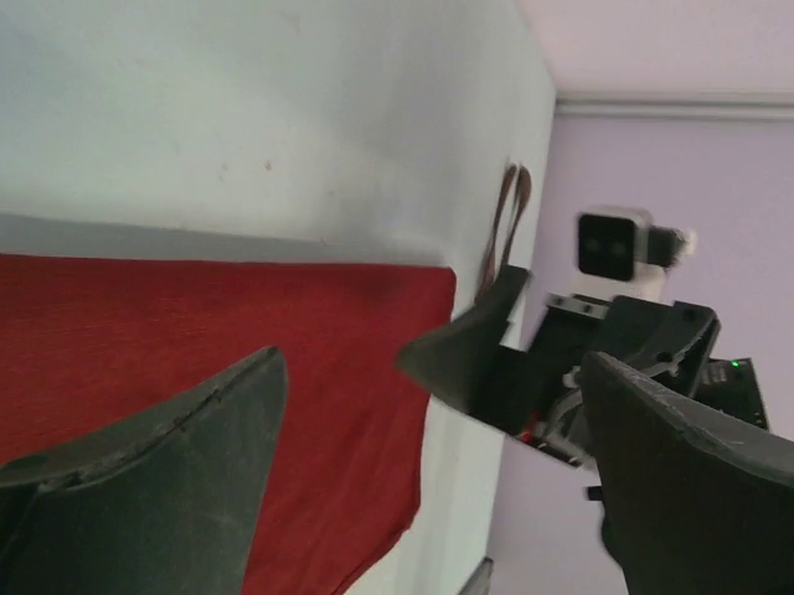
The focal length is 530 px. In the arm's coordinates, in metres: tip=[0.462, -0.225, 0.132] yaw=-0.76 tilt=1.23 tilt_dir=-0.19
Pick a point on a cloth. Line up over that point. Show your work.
Cloth: pixel (57, 341)
Where the gripper would land: (131, 307)
Offset right in the picture ≈ -0.028 m
Offset up in the picture ≈ -0.001 m
Picture right, in the arm's axes = (cos(yaw), sin(yaw)) = (cos(-0.76), sin(-0.76)) = (0.725, -0.689)
Picture up, in the arm's axes = (-sin(yaw), cos(yaw)) = (0.689, 0.725)
Move = offset right * picture right + offset up * picture up = -0.028 * (0.725, -0.689) + (-0.001) * (0.689, 0.725) = (-0.021, 0.019) m
Target = tip + move = (0.462, -0.225) + (-0.021, 0.019) = (0.441, -0.206) m
Distance to move = sqrt((-0.021)^2 + 0.019^2) = 0.028 m
Lined up before the move (within 0.02 m)? 0.028 >= 0.02, so no
